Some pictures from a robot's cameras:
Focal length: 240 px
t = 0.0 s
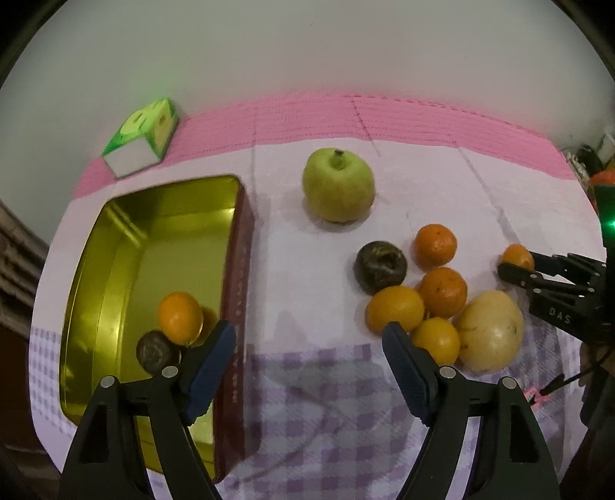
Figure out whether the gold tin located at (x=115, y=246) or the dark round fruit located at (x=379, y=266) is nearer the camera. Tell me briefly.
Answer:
That would be the dark round fruit.
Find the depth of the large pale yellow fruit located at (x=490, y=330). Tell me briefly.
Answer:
Maybe 12.3 centimeters.
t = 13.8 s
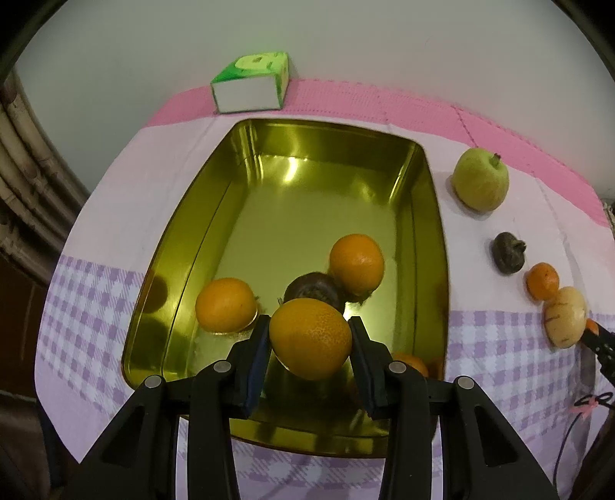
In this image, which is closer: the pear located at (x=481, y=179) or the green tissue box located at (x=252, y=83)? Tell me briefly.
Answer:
The pear, by the look of it.
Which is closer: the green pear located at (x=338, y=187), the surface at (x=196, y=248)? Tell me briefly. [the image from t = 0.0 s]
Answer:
Looks like the green pear located at (x=338, y=187).
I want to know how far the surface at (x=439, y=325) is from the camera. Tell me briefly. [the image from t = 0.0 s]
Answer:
The surface at (x=439, y=325) sits about 14.1 centimeters away.
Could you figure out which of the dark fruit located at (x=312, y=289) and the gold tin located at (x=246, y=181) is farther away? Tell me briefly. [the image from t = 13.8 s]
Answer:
The farther one is the gold tin.
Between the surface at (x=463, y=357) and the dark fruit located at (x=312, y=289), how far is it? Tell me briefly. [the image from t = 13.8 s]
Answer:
Just about 12.9 centimeters.
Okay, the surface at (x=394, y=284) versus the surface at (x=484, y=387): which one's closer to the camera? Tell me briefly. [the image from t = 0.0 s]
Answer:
The surface at (x=484, y=387) is closer.
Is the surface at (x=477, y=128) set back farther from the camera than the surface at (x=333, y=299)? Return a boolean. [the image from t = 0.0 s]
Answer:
true
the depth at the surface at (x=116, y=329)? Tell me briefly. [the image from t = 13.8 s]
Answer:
14.8 centimeters from the camera.
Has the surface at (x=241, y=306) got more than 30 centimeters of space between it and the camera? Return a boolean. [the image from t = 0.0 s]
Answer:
false
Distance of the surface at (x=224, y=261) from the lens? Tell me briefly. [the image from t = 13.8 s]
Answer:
Estimated at 17.6 centimeters.
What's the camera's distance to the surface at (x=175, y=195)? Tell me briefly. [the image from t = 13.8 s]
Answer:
Depth: 21.1 centimeters.
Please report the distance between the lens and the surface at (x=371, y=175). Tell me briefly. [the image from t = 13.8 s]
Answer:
21.9 centimeters or so.
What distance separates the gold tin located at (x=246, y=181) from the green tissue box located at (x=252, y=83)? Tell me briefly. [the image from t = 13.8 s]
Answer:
roughly 16.2 centimeters
